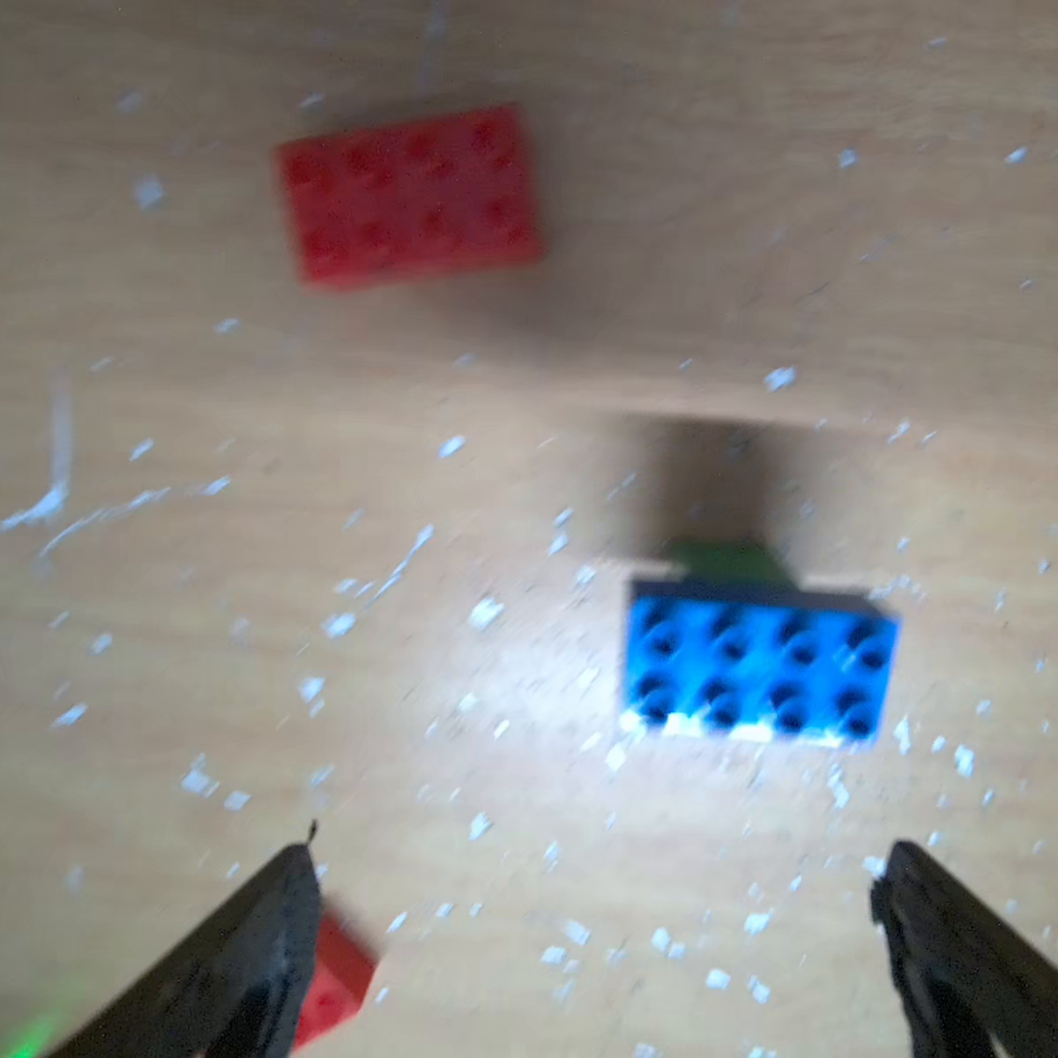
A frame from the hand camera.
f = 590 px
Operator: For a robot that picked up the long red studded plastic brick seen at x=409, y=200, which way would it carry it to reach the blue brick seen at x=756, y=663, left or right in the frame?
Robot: right
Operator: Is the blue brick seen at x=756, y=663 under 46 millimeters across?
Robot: yes
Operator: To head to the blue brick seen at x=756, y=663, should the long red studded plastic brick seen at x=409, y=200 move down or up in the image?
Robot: down
